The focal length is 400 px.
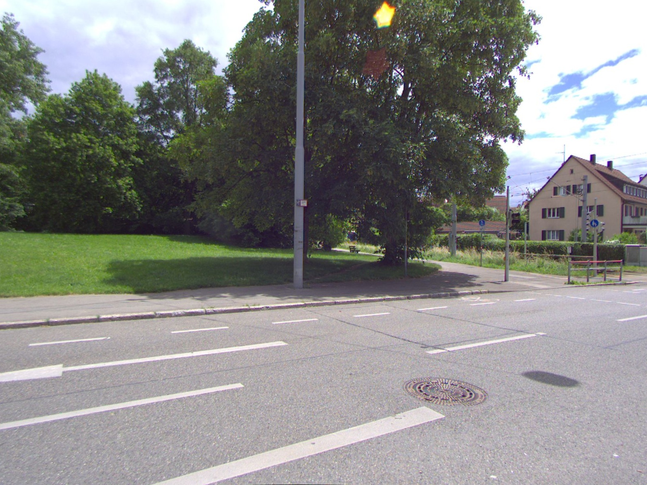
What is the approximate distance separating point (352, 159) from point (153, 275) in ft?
25.7

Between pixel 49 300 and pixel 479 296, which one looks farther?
pixel 479 296

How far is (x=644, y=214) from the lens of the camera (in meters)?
48.0

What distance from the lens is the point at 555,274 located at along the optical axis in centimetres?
2012

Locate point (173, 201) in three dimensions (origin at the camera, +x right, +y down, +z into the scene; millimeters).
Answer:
(-16973, -4420, 44101)

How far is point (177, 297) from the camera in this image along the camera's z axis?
9.62m

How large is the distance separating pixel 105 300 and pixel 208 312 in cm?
256

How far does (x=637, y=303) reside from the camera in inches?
447

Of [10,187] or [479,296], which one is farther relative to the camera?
[10,187]

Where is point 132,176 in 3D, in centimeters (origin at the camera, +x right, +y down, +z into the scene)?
(-1787, -594, 3633)

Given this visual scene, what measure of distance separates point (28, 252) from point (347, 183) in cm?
1470

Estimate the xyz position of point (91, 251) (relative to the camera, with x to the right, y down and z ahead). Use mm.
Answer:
(-11560, 444, 19230)

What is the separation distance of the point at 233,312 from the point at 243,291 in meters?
2.34

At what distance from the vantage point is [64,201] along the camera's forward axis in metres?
31.7

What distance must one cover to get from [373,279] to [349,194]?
323cm

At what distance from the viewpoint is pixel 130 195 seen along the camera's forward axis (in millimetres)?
34765

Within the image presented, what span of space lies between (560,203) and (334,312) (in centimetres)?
5473

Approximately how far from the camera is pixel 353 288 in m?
12.4

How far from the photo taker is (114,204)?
3799 cm

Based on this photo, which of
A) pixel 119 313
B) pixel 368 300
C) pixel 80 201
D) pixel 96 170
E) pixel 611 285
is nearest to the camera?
pixel 119 313

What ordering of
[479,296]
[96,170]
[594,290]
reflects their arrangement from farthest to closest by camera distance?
[96,170] → [594,290] → [479,296]

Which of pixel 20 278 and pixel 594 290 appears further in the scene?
pixel 594 290

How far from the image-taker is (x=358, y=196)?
1464cm
